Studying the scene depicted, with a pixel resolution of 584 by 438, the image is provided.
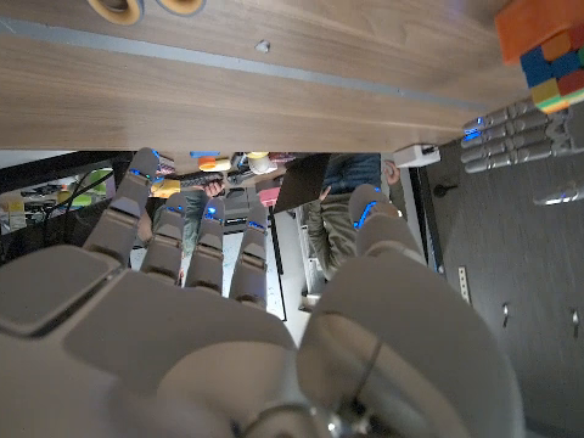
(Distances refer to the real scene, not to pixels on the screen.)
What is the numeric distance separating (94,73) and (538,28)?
0.46 meters

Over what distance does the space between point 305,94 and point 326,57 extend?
0.276ft

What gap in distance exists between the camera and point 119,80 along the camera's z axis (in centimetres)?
28.2

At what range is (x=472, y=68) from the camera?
0.49 meters

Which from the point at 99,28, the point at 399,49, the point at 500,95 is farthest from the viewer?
the point at 500,95

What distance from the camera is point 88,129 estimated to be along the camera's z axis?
359 mm

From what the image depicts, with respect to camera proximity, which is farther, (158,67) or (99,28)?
(158,67)

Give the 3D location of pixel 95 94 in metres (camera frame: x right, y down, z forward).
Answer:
(-0.230, -0.135, 0.291)

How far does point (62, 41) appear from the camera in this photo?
215mm

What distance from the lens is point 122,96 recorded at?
31.1 centimetres

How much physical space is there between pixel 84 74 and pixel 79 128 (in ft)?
0.42

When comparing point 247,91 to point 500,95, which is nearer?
point 247,91

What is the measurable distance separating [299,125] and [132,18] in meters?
0.38

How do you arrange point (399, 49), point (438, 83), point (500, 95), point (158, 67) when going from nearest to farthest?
point (158, 67)
point (399, 49)
point (438, 83)
point (500, 95)

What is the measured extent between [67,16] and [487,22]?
452 mm

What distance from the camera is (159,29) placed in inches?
9.27

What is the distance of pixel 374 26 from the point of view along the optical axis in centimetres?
31.5

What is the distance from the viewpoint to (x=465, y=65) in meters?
0.47

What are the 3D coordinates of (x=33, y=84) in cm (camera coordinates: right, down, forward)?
(-26.7, -12.8, 24.9)

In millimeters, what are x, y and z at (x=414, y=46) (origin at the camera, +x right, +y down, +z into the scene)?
(155, -206, 379)

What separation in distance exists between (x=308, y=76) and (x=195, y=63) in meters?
0.16

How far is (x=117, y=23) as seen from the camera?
216 millimetres

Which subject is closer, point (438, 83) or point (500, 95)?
point (438, 83)
